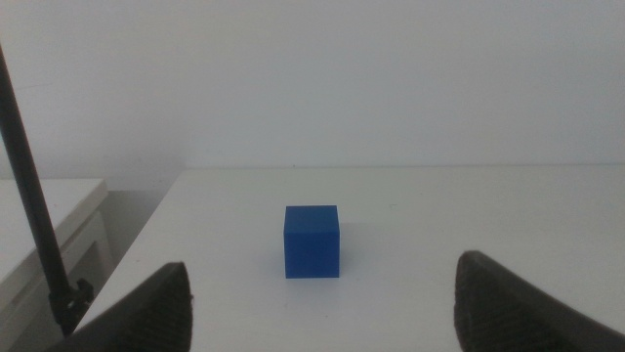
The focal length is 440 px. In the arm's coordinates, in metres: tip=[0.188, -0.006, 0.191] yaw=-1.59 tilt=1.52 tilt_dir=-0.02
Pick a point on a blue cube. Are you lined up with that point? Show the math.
Blue cube: at (311, 220)
Where the gripper would land if it went straight down: below the image
Offset right in the image ≈ -0.005 m
Offset up in the image ≈ 0.268 m
Image right, in the arm's axes = (cos(yaw), sin(yaw)) = (cos(-1.59), sin(-1.59)) = (-0.019, -1.000)
Image up, in the arm's axes = (-sin(yaw), cos(yaw)) = (1.000, -0.019)
Move = offset right × image right + offset up × image up = -0.005 × (-0.019, -1.000) + 0.268 × (1.000, -0.019) = (0.268, 0.000) m
New position = tip + move = (0.188, -0.006) + (0.268, 0.000) = (0.456, -0.006) m
Distance to move = √(0.268² + 0.000²) = 0.268 m
Lined up (within 0.02 m)? 0.268 ≥ 0.02, so no
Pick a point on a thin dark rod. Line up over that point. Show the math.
Thin dark rod: at (31, 195)
Where the gripper would land if it went straight down: below the image
Offset right in the image ≈ -0.272 m
Offset up in the image ≈ 0.286 m
Image right, in the arm's axes = (cos(yaw), sin(yaw)) = (cos(-1.59), sin(-1.59)) = (-0.019, -1.000)
Image up, in the arm's axes = (-sin(yaw), cos(yaw)) = (1.000, -0.019)
Move = offset right × image right + offset up × image up = -0.272 × (-0.019, -1.000) + 0.286 × (1.000, -0.019) = (0.291, 0.267) m
New position = tip + move = (0.188, -0.006) + (0.291, 0.267) = (0.479, 0.261) m
Distance to move = √(0.291² + 0.267²) = 0.395 m
Lined up before moving (within 0.02 m)? 0.395 ≥ 0.02, so no
